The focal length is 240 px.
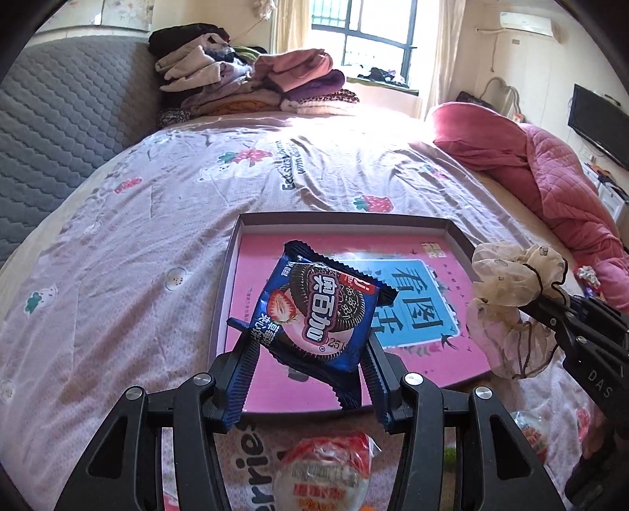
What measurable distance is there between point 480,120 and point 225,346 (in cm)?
92.4

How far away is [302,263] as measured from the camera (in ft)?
0.38

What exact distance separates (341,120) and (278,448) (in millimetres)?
978

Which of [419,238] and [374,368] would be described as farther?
[419,238]

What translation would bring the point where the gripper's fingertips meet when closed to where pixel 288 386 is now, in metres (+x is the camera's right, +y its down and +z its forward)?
(-0.016, 0.054, 0.039)

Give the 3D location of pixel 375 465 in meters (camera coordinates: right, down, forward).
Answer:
(0.045, 0.137, 0.123)

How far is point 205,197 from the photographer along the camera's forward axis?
13.54 inches

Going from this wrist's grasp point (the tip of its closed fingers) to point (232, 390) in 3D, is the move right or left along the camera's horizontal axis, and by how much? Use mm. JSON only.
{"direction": "left", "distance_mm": 27}

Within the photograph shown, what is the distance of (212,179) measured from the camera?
0.39m

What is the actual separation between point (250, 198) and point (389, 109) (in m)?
2.76

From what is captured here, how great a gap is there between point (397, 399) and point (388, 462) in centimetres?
11.2

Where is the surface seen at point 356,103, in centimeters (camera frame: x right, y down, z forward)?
(22.8, -82.1, 98.4)

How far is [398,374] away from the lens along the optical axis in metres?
0.08

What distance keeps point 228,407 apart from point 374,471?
0.13 metres

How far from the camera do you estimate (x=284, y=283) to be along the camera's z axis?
10.9 cm

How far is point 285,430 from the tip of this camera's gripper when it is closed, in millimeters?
81

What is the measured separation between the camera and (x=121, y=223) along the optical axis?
29.1cm

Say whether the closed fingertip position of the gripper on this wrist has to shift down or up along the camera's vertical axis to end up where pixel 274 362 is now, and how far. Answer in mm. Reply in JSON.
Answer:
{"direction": "down", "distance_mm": 39}

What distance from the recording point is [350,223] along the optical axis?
0.998 feet

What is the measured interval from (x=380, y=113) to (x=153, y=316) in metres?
1.34

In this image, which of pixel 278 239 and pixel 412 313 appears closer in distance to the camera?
pixel 412 313

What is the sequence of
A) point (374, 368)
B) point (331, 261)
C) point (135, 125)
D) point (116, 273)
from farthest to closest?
point (135, 125)
point (116, 273)
point (331, 261)
point (374, 368)

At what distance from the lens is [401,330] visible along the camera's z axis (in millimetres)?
210

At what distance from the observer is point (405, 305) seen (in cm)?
23.3

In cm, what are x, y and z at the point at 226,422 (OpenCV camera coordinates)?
(-2.7, 4.9, 6.3)

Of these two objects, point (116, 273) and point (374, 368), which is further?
point (116, 273)

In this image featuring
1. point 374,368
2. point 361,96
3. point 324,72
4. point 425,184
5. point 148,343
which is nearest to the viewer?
point 374,368
